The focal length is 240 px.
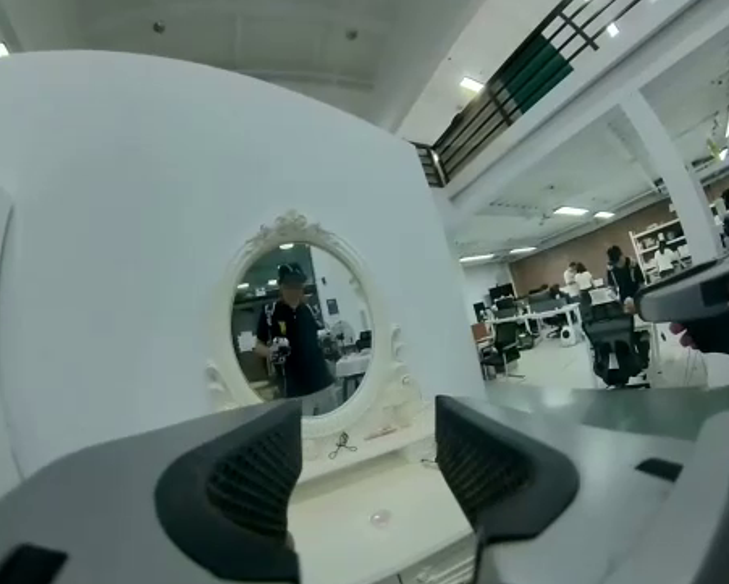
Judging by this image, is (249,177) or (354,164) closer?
(249,177)

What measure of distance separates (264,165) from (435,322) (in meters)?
0.925

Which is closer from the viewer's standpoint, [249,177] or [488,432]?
[488,432]

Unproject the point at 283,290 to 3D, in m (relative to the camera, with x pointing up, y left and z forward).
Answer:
(0.004, 0.272, 0.804)

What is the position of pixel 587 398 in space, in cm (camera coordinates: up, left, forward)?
(-124.4, -250.8, 206.4)

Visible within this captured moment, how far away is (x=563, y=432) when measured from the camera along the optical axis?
52 millimetres

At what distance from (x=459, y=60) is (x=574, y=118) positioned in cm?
230.7

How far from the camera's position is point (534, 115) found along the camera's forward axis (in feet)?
7.023

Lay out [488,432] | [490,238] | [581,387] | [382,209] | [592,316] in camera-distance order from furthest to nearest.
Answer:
[490,238]
[581,387]
[592,316]
[382,209]
[488,432]

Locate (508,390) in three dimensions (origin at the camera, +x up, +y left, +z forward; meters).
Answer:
(-1.550, -2.210, 3.322)

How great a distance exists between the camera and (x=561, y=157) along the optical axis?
96.80 inches

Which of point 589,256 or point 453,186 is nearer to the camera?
point 453,186

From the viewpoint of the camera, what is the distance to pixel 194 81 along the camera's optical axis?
78.6 cm

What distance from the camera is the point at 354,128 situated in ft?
3.525

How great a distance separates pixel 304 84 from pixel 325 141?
177.69 inches

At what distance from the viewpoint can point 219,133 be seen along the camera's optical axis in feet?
2.591

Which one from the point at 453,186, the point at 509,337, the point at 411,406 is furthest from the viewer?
the point at 509,337

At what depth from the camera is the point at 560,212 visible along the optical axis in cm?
399.5

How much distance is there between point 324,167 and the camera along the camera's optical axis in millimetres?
940

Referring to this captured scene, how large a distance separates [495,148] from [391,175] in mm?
2704

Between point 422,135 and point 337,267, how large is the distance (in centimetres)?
505.0

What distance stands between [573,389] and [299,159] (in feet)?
12.426

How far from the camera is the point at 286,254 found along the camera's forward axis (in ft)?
2.675
